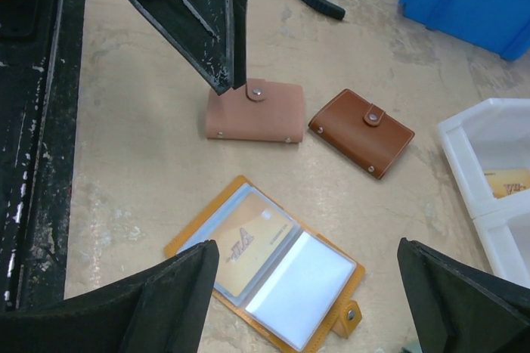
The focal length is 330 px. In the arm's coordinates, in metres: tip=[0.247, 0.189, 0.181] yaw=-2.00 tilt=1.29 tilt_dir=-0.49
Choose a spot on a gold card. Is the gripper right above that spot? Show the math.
Gold card: pixel (254, 228)
Spot straight below the gripper: (269, 311)
Error right in the image ≈ -0.018 m
Error up in the image ≈ 0.073 m
Image right, in the arm's axes = (cos(yaw), sin(yaw)) = (cos(-2.00), sin(-2.00)) = (-0.416, -0.909)
Image up, in the arm's axes = (-sin(yaw), cos(yaw)) = (0.909, -0.416)
Move = error right × image right + error up × image up = -0.018 × (-0.416, -0.909) + 0.073 × (0.909, -0.416) = (0.074, -0.014) m
Goal = tip + move = (0.247, 0.189) + (0.074, -0.014) = (0.321, 0.175) m
Distance to move = √(0.074² + (-0.014)²) = 0.075 m
Lined up (within 0.02 m)? 0.075 ≥ 0.02, so no
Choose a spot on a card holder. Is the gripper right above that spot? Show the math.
Card holder: pixel (352, 124)
Spot straight below the gripper: (269, 311)
Error right in the image ≈ 0.084 m
Error up in the image ≈ 0.204 m
Image right, in the arm's axes = (cos(yaw), sin(yaw)) = (cos(-2.00), sin(-2.00)) = (-0.416, -0.909)
Image up, in the arm's axes = (-sin(yaw), cos(yaw)) = (0.909, -0.416)
Move = error right × image right + error up × image up = 0.084 × (-0.416, -0.909) + 0.204 × (0.909, -0.416) = (0.150, -0.161) m
Goal = tip + move = (0.247, 0.189) + (0.150, -0.161) = (0.397, 0.028) m
Distance to move = √(0.150² + (-0.161)²) = 0.220 m
Lined up (within 0.02 m)? 0.220 ≥ 0.02, so no
